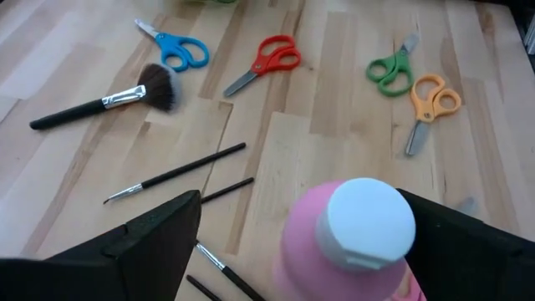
Relative to where the hand is now, is the pink bottle left or right?

The pink bottle? right.

How far does the pink bottle lie from the point of view of this shot? No need to be exact.

8 centimeters from the camera.

